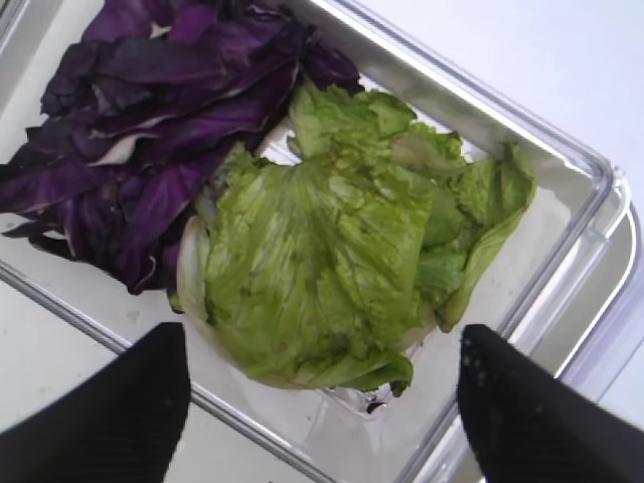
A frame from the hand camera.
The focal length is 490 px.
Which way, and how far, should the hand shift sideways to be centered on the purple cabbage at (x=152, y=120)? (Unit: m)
Probably 0.061m to the left.
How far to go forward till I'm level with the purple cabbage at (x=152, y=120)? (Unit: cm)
About 8.0cm.
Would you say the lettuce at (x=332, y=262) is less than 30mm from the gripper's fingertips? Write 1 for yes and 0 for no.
0
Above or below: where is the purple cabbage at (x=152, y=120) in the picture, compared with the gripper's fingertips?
The purple cabbage at (x=152, y=120) appears above the gripper's fingertips in the picture.
